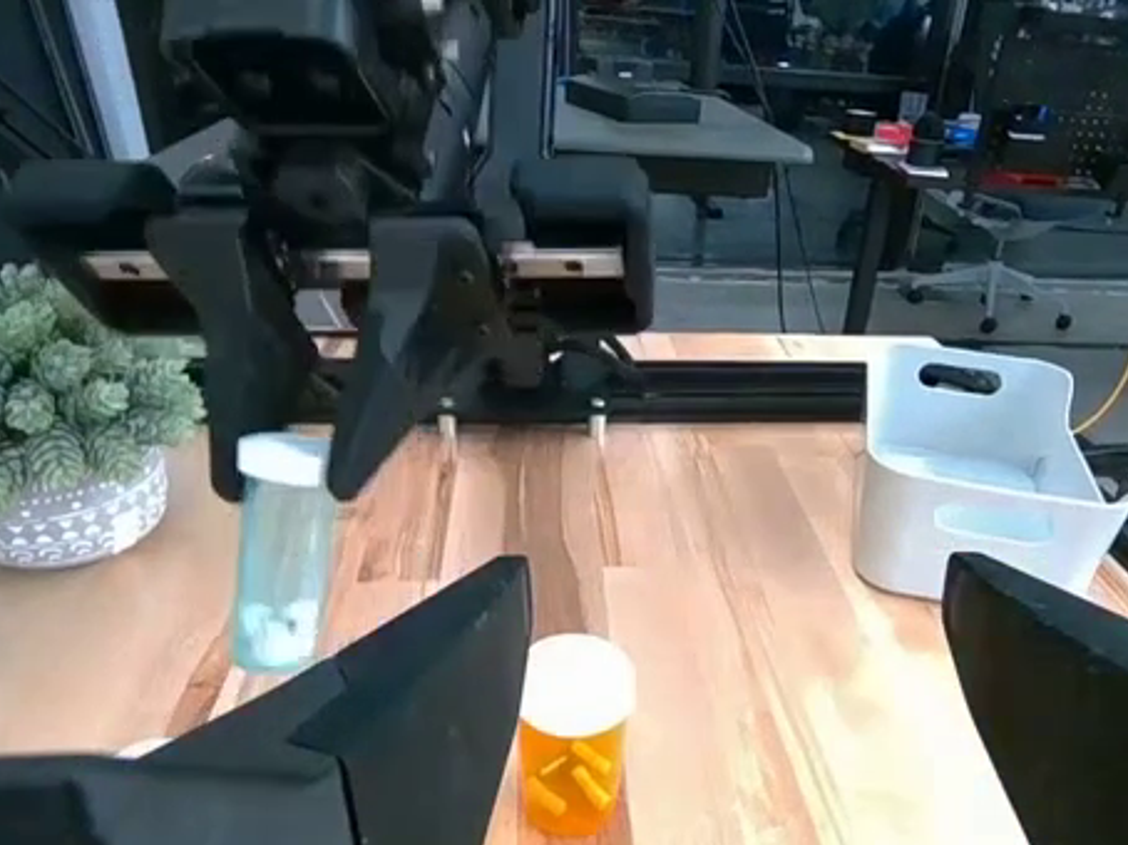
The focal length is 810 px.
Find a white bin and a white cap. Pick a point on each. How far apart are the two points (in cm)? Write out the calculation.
White bin: pixel (940, 456), depth ≈ 59.0 cm
White cap: pixel (284, 458), depth ≈ 20.7 cm
Offset across the image ≈ 29.4 cm
Depth offset = 59.0 − 20.7 = 38.3 cm
Distance = √(offset across the image² + depth offset²) = √(29.4² + 38.3²) = 48.3 cm
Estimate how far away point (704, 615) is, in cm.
42.7
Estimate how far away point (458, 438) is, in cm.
57.0
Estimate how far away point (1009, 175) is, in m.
2.22
